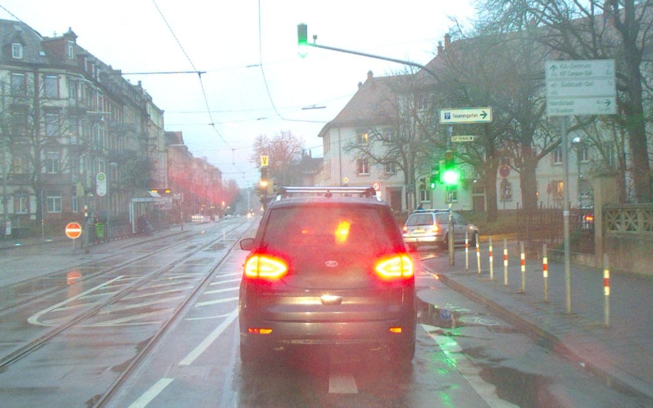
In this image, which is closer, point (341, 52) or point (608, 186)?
point (608, 186)

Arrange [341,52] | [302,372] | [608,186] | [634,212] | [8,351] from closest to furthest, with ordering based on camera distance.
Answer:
[302,372] < [634,212] < [608,186] < [341,52] < [8,351]

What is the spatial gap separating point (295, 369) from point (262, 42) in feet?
97.8

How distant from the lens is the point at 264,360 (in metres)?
8.00

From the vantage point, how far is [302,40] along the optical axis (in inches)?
941

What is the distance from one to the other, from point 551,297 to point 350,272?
6.64 meters

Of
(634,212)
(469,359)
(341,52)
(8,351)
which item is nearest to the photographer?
(469,359)

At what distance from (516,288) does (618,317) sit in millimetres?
4535

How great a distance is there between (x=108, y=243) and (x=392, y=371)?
2924 cm

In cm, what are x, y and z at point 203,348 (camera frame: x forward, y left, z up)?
(968, 138, -155)

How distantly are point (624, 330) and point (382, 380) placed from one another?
12.9ft

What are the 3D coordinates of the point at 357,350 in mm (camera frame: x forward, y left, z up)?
(8028, -291, -1314)

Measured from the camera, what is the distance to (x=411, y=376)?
26.3ft

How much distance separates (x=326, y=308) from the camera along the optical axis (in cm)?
800

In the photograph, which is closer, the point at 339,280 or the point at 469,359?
the point at 339,280

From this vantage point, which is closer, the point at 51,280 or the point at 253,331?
the point at 253,331

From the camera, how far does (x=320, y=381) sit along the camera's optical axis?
798 centimetres

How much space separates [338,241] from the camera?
321 inches

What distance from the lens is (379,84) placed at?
79.7 feet

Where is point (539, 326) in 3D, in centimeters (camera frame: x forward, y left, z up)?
(1153, -289, -158)

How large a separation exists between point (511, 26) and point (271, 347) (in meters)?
26.1

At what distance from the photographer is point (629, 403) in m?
7.17

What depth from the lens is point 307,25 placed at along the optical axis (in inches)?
941
